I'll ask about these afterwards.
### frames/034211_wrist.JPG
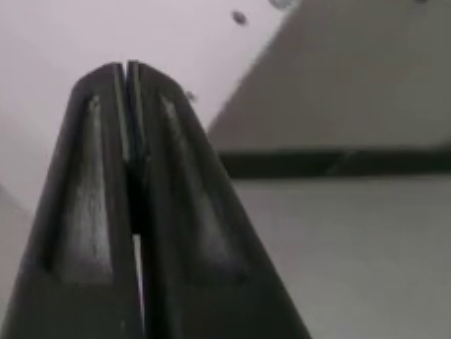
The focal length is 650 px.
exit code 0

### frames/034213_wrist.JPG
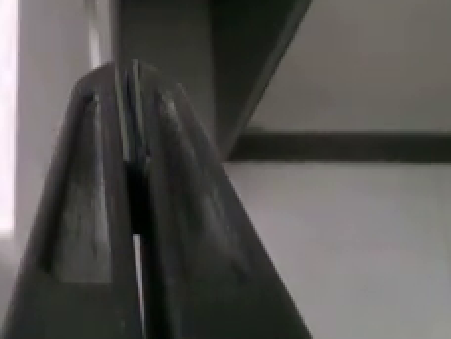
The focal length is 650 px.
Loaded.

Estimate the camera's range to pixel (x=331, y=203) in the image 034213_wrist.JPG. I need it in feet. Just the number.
3.5
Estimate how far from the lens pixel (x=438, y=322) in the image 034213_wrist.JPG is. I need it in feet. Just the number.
3.5
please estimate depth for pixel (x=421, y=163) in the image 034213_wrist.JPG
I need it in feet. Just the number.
3.6
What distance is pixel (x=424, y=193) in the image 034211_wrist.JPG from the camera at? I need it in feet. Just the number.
4.4
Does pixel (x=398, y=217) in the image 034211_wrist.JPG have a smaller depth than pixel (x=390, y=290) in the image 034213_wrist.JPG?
no
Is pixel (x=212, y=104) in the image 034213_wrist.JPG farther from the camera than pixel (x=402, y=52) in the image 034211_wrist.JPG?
yes
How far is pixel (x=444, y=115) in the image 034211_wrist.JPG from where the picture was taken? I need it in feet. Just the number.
3.3
